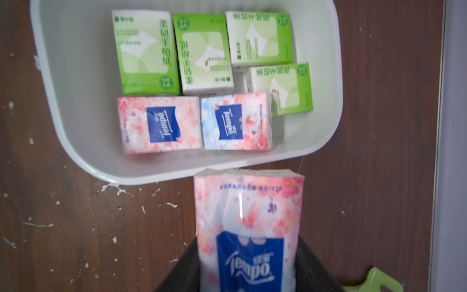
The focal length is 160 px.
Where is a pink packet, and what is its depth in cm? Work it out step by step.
Location: (248, 217)
Opposite edges: (196, 230), (299, 230)
Size in the image = 299 - 196 = 103 px
Actual size ≈ 4.4 cm
Distance from the camera = focal length * actual size / size in the image = 160 * 4.4 / 103 = 6.8 cm
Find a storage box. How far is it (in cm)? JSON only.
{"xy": [76, 100], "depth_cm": 14.0}
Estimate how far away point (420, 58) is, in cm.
29.3
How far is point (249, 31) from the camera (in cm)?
18.0
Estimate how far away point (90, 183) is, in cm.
18.2
